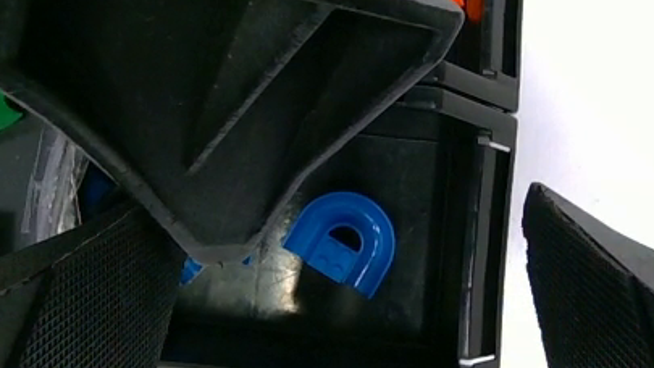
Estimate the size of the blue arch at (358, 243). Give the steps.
Real size ≈ 4.8 cm
Opposite edges: (303, 210), (391, 264)
Apparent size = √((391 - 303)² + (264 - 210)²) = 103 px
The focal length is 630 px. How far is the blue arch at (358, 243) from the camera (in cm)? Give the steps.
Distance from the camera = focal length · real size / apparent size = 630 · 4.8 / 103 = 29.4 cm
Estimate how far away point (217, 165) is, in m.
0.11
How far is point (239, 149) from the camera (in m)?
0.11
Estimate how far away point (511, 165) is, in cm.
28.0
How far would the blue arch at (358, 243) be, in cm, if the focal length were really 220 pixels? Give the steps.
Distance from the camera = focal length · real size / apparent size = 220 · 4.8 / 103 = 10.3 cm
